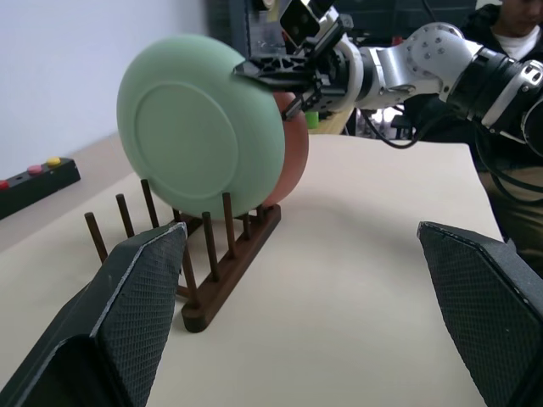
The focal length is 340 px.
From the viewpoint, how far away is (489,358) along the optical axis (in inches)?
2.72

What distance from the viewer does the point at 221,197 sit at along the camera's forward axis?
329mm

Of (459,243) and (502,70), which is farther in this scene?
(502,70)

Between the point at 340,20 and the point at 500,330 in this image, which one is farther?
the point at 340,20

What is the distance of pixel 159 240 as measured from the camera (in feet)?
0.274

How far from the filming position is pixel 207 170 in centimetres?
31.7

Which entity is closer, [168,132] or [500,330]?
[500,330]

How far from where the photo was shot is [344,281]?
0.321m

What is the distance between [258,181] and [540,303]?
262mm

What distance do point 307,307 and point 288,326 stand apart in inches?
1.08

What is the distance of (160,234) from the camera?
0.086 metres

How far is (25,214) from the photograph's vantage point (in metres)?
0.453

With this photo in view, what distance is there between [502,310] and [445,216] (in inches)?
15.00

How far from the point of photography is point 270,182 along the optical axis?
315 millimetres

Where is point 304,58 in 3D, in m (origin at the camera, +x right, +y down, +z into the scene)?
(0.031, -0.136, 0.306)

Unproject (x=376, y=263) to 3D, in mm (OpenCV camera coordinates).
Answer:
(108, 58, 341)

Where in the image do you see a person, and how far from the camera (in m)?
[512,19], 0.946 m

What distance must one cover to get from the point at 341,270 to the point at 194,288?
5.73 inches
